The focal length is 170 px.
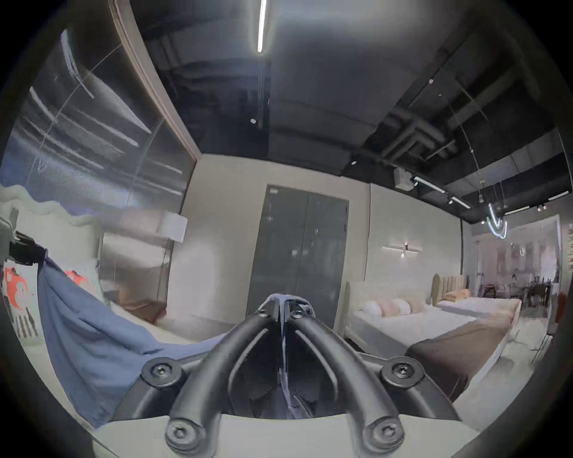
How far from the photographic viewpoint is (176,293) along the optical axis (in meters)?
2.23

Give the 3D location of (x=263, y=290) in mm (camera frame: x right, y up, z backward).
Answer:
(-347, -916, -2446)

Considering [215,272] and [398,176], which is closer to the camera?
[215,272]

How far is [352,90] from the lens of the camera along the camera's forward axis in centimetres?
121.1

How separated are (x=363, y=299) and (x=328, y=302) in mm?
569

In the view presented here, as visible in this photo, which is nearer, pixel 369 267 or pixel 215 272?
pixel 215 272

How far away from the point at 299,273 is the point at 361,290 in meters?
1.03

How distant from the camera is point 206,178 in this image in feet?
8.67

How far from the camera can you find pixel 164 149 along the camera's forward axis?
171.7 centimetres

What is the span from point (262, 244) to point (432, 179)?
3.21 metres

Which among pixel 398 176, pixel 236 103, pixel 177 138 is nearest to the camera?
pixel 177 138

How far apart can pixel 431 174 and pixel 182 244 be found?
5.31 meters

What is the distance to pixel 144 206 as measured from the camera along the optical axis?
1.58m

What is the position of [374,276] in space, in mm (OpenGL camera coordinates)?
(1538, -829, -2656)

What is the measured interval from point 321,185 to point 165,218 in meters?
2.44

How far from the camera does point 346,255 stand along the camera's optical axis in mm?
2685

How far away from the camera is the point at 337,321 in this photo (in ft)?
8.11

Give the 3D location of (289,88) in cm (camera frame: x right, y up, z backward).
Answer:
(2.5, 143.4, -132.4)

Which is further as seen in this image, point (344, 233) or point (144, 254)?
point (344, 233)

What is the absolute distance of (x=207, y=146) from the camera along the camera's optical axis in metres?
2.75

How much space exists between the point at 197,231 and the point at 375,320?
115.44 inches

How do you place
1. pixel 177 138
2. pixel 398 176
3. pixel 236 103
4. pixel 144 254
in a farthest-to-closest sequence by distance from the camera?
pixel 398 176
pixel 236 103
pixel 177 138
pixel 144 254

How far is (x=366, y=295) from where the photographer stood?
2358 mm
